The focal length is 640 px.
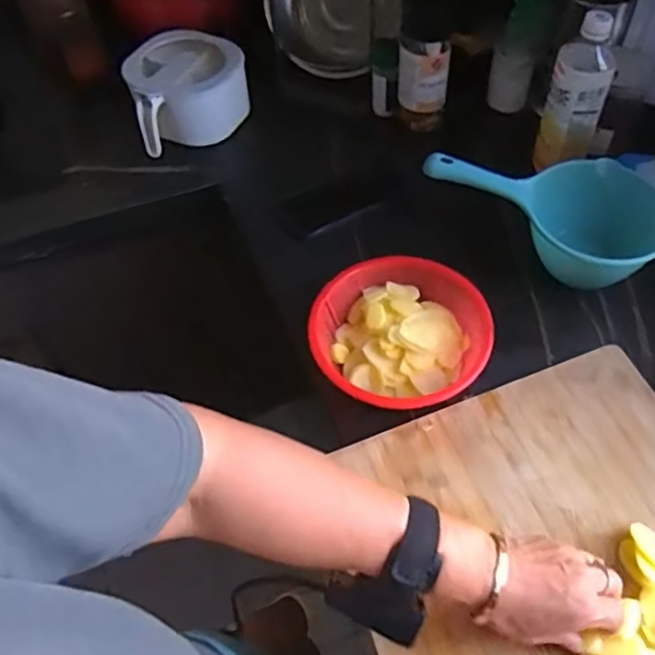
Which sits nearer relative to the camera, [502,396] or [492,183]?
[502,396]

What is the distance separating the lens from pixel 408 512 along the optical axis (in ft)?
1.343

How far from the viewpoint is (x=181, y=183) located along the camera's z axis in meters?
0.845

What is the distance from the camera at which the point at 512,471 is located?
22.11 inches

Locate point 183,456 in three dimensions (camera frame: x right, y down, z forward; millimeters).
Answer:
(-72, 67, 337)

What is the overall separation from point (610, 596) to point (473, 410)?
0.211 metres

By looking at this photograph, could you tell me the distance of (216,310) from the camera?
29.95 inches

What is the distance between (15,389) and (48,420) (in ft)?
0.058

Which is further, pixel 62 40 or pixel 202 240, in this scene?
pixel 62 40

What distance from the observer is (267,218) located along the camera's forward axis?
31.16 inches

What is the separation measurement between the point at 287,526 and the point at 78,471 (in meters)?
0.139

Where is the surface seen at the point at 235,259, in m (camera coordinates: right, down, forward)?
(-0.106, -0.081, 0.777)

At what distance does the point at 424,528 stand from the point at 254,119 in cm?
66.4

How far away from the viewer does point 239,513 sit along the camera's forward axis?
369mm

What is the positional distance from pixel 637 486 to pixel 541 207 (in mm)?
321

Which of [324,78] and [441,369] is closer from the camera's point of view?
[441,369]

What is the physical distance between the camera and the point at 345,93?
0.904m

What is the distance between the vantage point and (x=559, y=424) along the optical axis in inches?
22.91

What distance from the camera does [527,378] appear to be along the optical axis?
615 mm

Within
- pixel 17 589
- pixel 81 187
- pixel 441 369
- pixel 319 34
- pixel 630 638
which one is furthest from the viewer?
pixel 319 34

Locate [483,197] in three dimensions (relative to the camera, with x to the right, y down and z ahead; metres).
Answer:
(0.187, -0.154, 0.739)

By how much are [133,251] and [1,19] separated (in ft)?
1.475

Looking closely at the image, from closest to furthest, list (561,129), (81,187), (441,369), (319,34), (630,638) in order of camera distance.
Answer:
(630,638) < (441,369) < (561,129) < (81,187) < (319,34)
